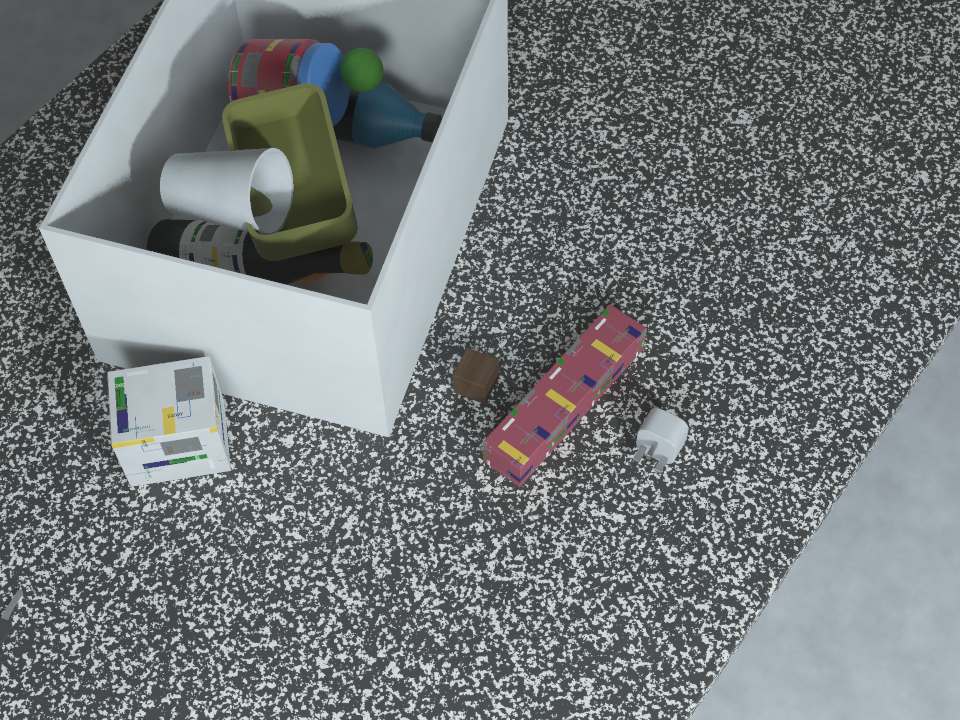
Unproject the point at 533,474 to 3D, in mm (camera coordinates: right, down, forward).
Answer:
(50, 106, 1450)

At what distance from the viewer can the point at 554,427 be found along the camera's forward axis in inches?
56.34

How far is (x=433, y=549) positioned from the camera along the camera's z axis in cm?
141.3

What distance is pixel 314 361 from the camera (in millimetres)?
1389

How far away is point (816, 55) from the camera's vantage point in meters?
1.71

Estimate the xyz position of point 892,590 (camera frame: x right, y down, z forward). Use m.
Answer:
(0.543, 0.303, 2.054)

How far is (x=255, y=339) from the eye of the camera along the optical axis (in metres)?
1.39

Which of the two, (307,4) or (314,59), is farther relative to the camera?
(307,4)

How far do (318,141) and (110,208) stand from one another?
0.20 meters

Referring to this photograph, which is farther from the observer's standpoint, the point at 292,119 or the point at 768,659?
the point at 768,659

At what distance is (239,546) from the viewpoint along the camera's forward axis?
4.652ft

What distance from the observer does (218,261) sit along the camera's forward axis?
58.01 inches

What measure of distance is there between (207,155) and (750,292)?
54.7 cm

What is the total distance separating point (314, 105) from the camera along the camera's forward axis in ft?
4.78

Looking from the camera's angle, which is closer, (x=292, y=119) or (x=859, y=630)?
(x=292, y=119)

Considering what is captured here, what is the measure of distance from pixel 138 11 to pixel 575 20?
3.678 ft

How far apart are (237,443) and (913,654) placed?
1.00m
